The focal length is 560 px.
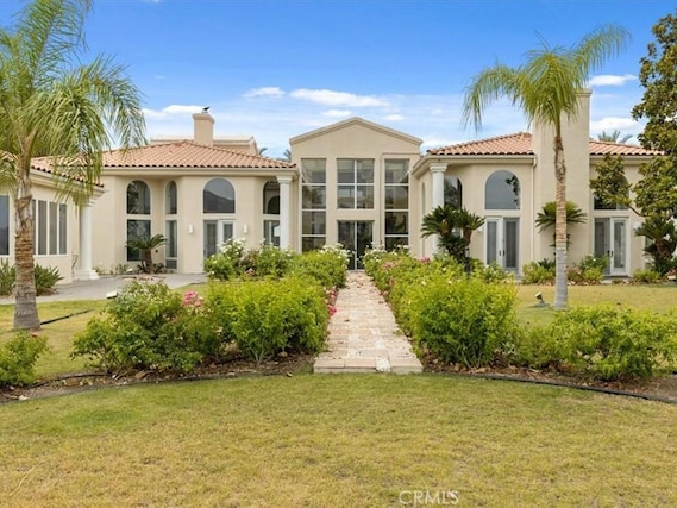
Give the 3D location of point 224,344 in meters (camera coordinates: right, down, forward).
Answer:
(-1.52, 1.20, 7.45)

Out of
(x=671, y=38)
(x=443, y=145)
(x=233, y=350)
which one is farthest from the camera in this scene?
(x=443, y=145)

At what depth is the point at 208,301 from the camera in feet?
23.8

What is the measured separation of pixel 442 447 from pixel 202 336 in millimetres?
3542

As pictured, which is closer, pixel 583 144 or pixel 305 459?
pixel 305 459

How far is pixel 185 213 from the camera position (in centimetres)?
2598

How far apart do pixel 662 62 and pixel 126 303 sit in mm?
19865

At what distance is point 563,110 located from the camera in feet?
42.1

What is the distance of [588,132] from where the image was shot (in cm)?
2181

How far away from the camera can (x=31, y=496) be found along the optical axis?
147 inches

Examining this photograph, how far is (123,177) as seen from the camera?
26.4m

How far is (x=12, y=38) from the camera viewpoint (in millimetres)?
10032

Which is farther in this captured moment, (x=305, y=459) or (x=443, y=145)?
(x=443, y=145)

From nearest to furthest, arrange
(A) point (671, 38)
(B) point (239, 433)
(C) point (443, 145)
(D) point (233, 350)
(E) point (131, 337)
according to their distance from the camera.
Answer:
(B) point (239, 433) < (E) point (131, 337) < (D) point (233, 350) < (A) point (671, 38) < (C) point (443, 145)

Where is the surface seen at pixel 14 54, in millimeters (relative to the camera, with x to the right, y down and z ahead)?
(-5728, -3541, 10023)

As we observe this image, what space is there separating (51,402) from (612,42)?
42.1 feet

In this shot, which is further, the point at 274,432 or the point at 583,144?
the point at 583,144

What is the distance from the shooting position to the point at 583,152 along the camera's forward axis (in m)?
21.9

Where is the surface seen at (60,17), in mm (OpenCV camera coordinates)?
(-5076, -4321, 10301)

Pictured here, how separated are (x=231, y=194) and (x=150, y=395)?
2068cm

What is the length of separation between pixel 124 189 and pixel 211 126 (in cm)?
735

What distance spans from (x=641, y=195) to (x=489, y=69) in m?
10.0

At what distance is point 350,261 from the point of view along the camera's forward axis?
2767cm
